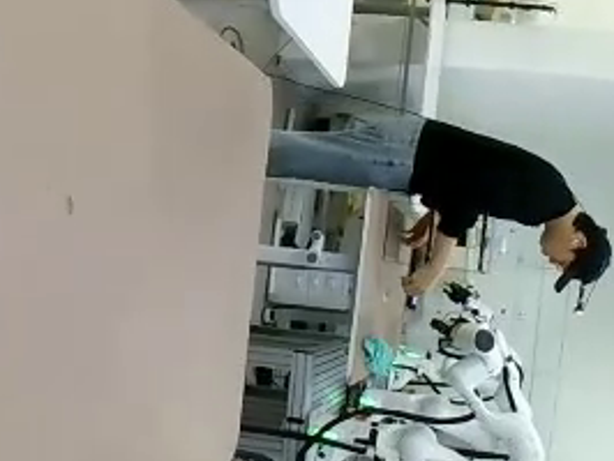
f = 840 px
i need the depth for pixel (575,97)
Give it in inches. 153.1 inches from the camera.
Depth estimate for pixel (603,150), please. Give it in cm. Close to 431.8 centimetres.
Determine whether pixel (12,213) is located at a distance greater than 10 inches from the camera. Yes
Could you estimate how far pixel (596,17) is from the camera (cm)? 366.7 centimetres or so.
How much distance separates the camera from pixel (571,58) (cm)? Estimated at 367.9 centimetres.
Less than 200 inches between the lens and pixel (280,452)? Yes
